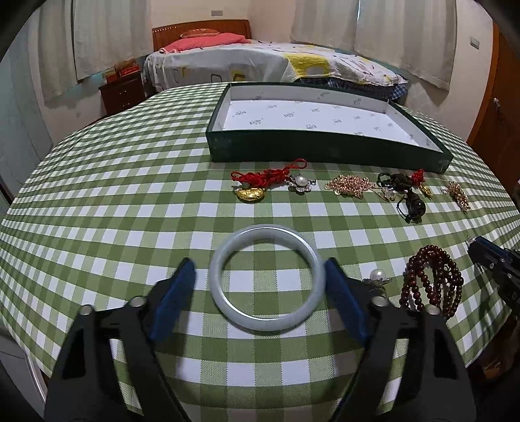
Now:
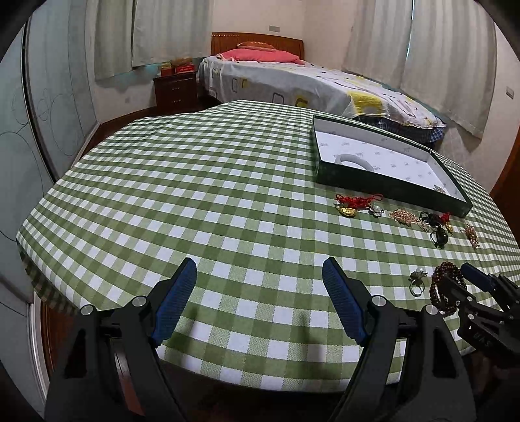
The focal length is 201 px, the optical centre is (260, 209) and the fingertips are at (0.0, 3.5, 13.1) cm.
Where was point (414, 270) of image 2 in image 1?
[368, 275]
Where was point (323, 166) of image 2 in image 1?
[213, 138]
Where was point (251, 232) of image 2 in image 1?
[118, 249]
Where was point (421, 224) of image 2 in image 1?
[381, 192]
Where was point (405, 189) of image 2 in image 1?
[346, 144]
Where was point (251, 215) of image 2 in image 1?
[123, 225]
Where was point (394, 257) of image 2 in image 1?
[330, 256]
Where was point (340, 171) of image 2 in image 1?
[239, 139]
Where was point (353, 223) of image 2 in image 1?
[259, 211]
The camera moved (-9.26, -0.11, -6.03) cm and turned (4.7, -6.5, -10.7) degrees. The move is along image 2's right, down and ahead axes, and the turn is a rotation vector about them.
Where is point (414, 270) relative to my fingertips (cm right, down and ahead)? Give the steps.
Same point in image 1: (368, 275)
Lens distortion: too large to triangulate
Depth by eye ≈ 16.5 cm
Right of the camera ≈ 17.0 cm
Down from the camera ≈ 6.8 cm
Offset = (right, down, depth) - fingertips = (17.0, 6.8, 16.5) - (0.0, 3.5, 13.1) = (17.0, 3.3, 3.4) cm
Would closing now pinch that exact spot? no
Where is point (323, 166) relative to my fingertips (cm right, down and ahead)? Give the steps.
Same point in image 1: (213, 138)
Lens distortion: too large to triangulate
Depth by eye ≈ 24.2 cm
Right of the camera ≈ 8.1 cm
Down from the camera ≈ -5.5 cm
Offset = (right, down, depth) - fingertips = (8.1, -5.5, 24.2) - (0.0, 3.5, 13.1) = (8.1, -9.0, 11.1) cm
Would closing now pinch that exact spot? no
